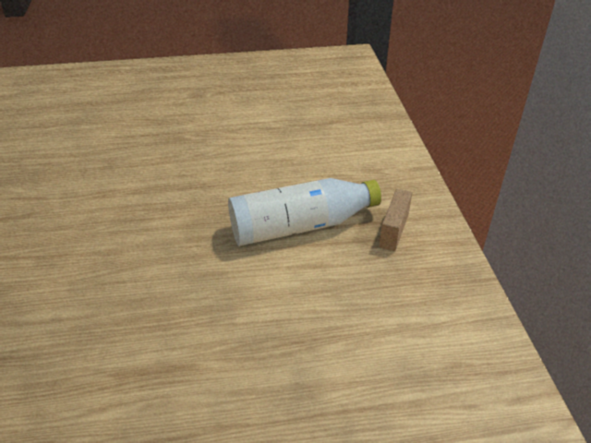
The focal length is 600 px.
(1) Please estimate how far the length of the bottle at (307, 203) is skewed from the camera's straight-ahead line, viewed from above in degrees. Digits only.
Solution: 72
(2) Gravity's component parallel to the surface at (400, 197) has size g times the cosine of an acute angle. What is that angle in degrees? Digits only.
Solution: 90
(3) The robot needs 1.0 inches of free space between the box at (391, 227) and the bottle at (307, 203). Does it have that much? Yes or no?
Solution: no
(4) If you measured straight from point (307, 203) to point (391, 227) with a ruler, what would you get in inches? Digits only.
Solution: 3.6
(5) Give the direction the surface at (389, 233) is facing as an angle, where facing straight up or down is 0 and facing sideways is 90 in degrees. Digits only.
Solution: 90
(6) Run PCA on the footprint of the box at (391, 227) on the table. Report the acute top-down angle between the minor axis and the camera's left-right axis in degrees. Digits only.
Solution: 20
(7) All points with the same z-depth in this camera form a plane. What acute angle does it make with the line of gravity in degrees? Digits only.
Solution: 41
